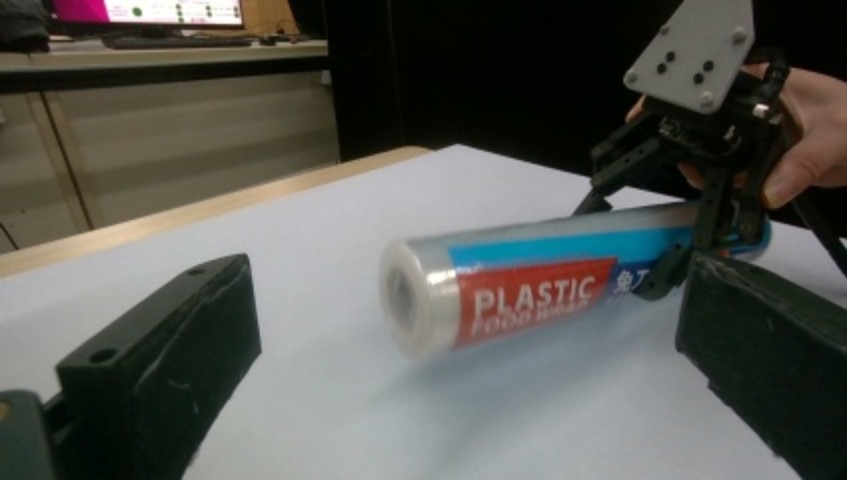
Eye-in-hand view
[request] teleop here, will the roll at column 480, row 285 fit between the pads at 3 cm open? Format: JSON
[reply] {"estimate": false}
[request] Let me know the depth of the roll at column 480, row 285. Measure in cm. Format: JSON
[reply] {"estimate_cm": 20.5}
